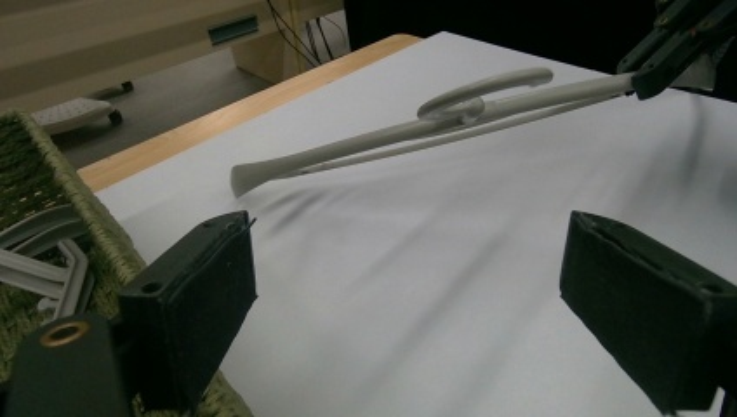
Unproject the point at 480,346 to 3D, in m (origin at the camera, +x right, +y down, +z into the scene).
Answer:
(0.074, 0.092, 0.250)

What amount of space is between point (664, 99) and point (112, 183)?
26.48 inches

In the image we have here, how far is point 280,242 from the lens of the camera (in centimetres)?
32.4

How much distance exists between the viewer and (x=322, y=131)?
1.483 ft

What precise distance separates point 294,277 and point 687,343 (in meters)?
0.260

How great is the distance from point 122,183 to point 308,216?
8.23 inches

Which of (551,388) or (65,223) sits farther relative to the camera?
(65,223)

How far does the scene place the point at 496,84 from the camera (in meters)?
0.243

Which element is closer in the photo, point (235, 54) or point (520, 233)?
point (520, 233)

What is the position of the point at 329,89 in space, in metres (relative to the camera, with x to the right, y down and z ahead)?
(-0.056, -0.168, 0.532)

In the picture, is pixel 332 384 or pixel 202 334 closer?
pixel 202 334

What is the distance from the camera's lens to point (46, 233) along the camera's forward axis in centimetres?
28.4

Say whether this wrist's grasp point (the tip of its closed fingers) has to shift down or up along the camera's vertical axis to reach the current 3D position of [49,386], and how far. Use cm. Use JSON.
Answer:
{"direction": "down", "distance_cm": 1.6}

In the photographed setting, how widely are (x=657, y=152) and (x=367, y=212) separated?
318 mm

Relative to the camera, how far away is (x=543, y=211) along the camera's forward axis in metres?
0.341

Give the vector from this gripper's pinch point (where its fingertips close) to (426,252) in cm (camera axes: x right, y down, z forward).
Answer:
(3.8, 2.9, 19.7)

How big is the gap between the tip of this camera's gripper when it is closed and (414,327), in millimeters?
167

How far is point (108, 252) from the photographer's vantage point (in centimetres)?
16.2

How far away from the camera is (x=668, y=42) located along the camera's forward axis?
245mm

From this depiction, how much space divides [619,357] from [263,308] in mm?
241

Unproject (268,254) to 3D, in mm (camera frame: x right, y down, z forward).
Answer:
(-84, 38, 313)

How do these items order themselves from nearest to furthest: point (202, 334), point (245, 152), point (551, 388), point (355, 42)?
point (202, 334)
point (551, 388)
point (245, 152)
point (355, 42)

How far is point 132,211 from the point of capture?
357mm

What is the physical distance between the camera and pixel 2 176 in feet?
0.887

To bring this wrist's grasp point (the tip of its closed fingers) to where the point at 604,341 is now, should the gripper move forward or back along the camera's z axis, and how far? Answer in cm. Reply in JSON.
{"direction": "back", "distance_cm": 3.0}

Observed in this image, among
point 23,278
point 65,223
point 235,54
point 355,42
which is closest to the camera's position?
point 23,278

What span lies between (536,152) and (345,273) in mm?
255
